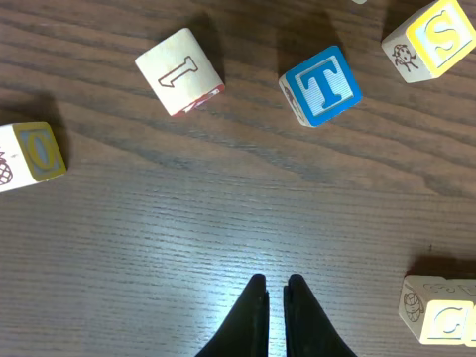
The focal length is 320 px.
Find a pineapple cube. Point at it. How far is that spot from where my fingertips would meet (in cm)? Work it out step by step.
Where the fingertips would meet: pixel (270, 293), depth ≈ 9.5 cm
Pineapple cube: pixel (9, 158), depth ≈ 15.0 cm
Ahead = object depth - fingertip depth = 15.0 - 9.5 = 5.5 cm
Right of the fingertips ≈ -12.4 cm
Down from the fingertips ≈ -4.4 cm
Straight-line distance = √(ahead² + right² + down²) = √(5.5² + (-12.4)² + (-4.4)²) = 14.3 cm
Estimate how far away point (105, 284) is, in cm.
19.9
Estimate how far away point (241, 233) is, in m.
0.201
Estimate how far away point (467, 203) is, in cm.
21.1
